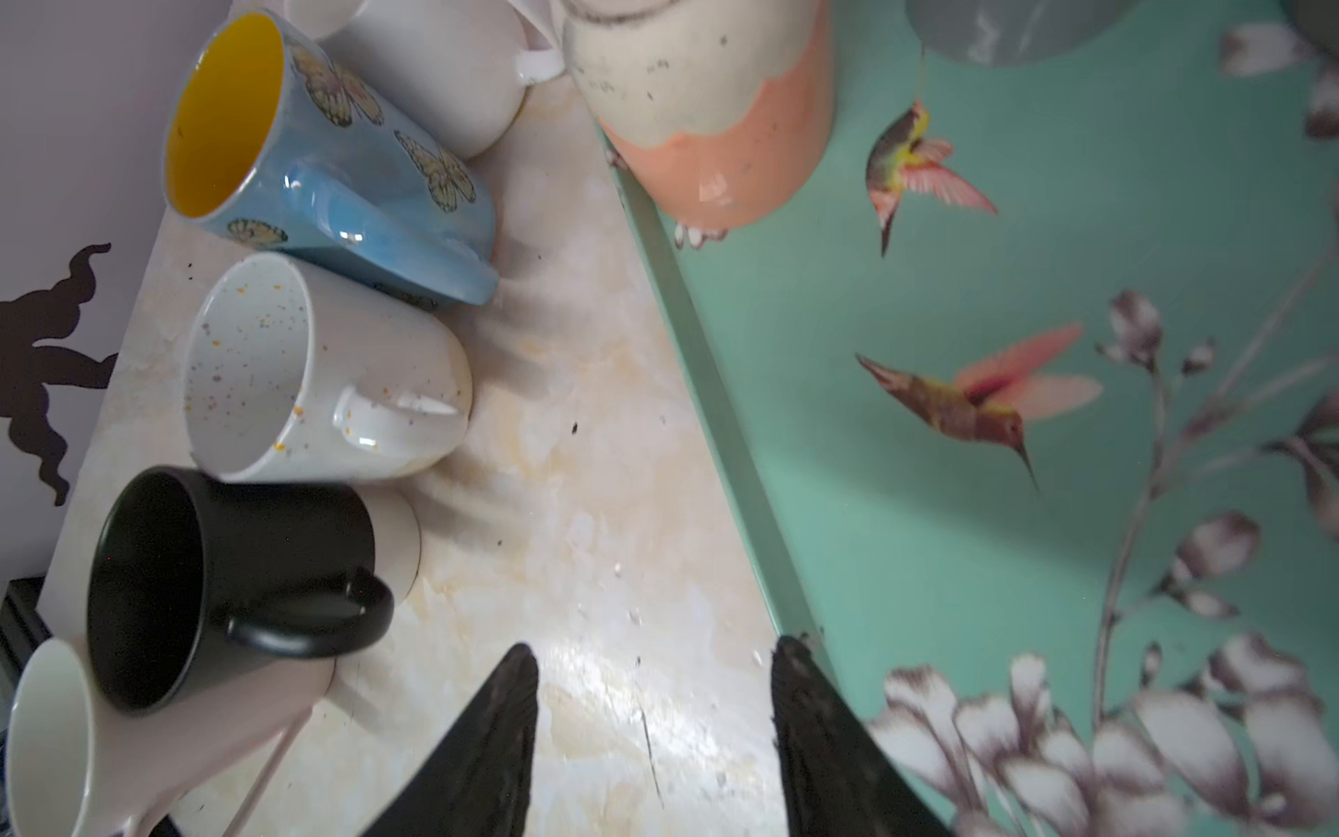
The vertical direction in the picture that takes the black mug at (x=234, y=579) to the white mug at (x=328, y=385) is up.
the on-screen vertical direction for getting the black mug at (x=234, y=579) to the blue butterfly mug at (x=300, y=167) is up
The answer for where the black mug at (x=234, y=579) is vertically in the image relative to the tray at (x=1155, y=178) is down.
Since the tray at (x=1155, y=178) won't move, the black mug at (x=234, y=579) must go to the right in the image to meet it.
The white mug at (x=328, y=385), compared to the tray at (x=1155, y=178), appears on the left side in the image.
